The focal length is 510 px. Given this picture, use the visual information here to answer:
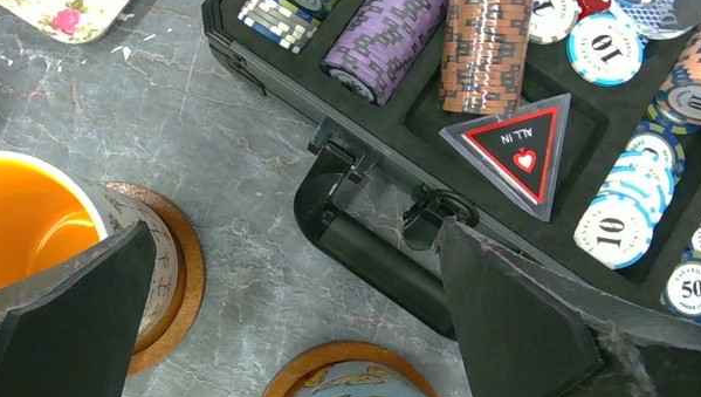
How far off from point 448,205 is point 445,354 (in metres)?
0.096

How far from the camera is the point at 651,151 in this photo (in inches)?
11.49

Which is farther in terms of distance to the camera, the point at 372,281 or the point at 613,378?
the point at 372,281

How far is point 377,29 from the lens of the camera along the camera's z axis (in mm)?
249

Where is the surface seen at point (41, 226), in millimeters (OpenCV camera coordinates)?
(-169, 16, 262)

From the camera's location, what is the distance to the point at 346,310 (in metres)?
0.298

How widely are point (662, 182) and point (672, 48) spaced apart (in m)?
0.072

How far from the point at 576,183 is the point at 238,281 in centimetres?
19.1

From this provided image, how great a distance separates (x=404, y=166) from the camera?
260mm

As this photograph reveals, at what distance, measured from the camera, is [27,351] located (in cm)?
7.7

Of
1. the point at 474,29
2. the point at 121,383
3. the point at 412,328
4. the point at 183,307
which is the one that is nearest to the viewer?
the point at 121,383

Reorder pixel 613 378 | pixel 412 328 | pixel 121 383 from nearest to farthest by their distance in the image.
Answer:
pixel 613 378
pixel 121 383
pixel 412 328

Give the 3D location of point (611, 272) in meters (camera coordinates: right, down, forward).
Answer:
(0.129, 0.036, 0.267)

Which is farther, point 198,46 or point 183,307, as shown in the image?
point 198,46

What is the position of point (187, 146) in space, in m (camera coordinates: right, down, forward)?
(-0.099, -0.031, 0.298)

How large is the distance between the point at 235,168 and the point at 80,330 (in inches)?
8.26

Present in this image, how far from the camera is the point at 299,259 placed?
29.8 cm

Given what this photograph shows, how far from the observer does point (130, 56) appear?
300 mm

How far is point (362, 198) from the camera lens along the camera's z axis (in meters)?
0.307

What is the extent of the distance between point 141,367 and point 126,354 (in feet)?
0.551

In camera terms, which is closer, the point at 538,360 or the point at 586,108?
the point at 538,360

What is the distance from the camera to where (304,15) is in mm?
254

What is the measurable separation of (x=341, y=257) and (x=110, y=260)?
182 mm
